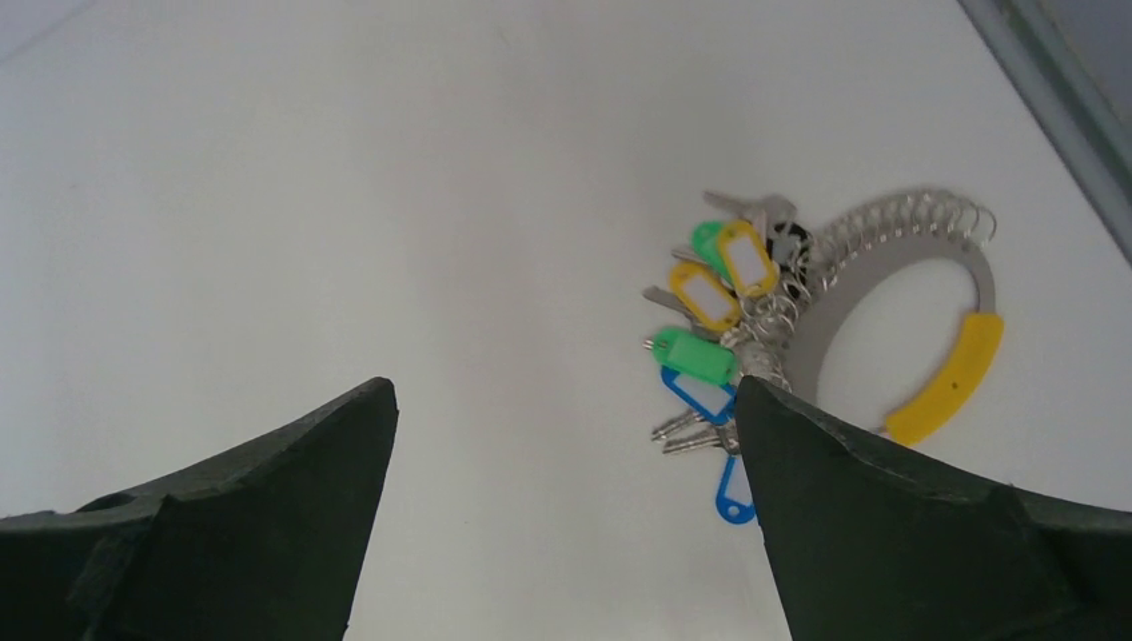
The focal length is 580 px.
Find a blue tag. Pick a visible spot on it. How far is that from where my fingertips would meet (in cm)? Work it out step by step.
Where the fingertips would meet: pixel (563, 387), depth ≈ 14.9 cm
Blue tag: pixel (733, 494), depth ≈ 30.6 cm
Ahead = object depth − fingertip depth = 30.6 − 14.9 = 15.7 cm
Right of the fingertips ≈ 8.9 cm
Down from the fingertips ≈ 7.6 cm
Total distance = √(ahead² + right² + down²) = √(15.7² + 8.9² + 7.6²) = 19.6 cm
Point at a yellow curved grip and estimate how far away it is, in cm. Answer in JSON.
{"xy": [921, 417], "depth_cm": 28.6}
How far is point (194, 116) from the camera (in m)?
0.46
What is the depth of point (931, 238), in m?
0.30
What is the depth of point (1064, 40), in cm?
29.9
